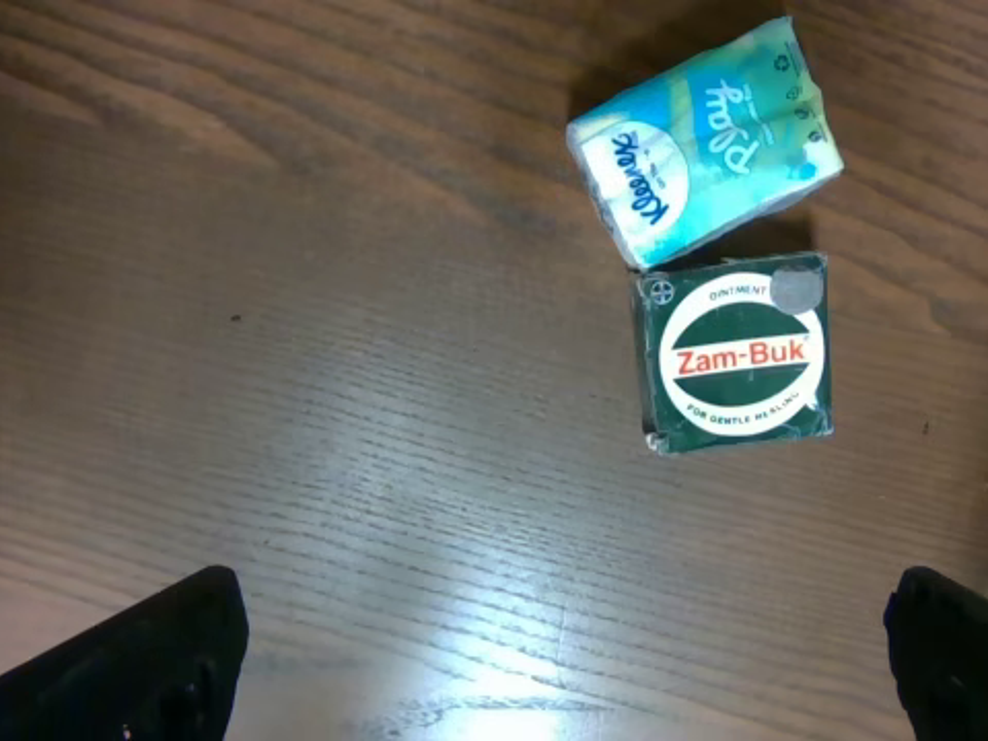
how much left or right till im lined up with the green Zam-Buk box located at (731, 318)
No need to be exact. right 57mm
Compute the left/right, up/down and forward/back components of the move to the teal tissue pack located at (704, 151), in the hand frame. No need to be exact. right 44mm, up 43mm, forward 141mm
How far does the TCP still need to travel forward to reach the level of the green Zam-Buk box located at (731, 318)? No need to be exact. 137mm
